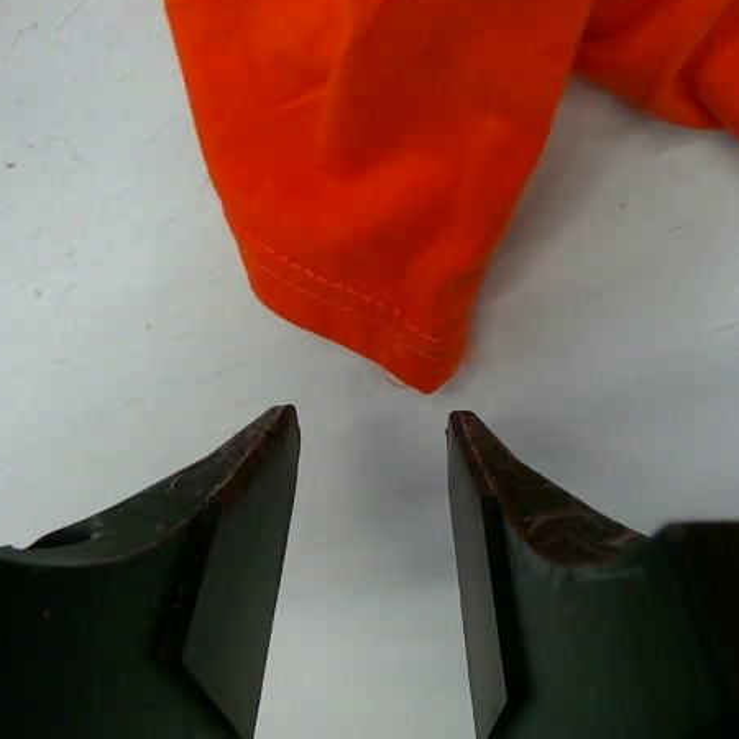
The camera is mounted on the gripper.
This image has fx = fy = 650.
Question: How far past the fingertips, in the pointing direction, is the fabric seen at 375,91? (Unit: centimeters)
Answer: 3.4

